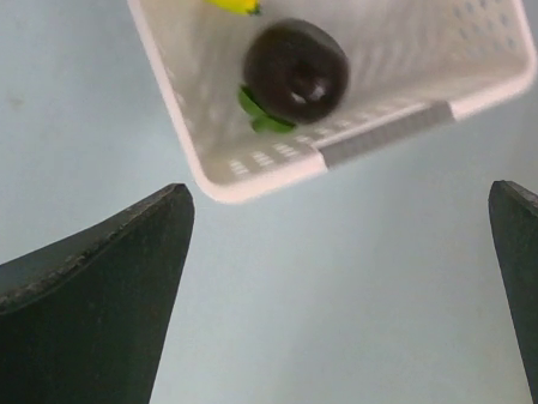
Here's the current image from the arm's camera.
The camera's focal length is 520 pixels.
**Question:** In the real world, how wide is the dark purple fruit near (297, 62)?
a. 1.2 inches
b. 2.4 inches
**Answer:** b

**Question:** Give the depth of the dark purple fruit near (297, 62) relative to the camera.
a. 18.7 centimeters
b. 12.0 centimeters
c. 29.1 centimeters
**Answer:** c

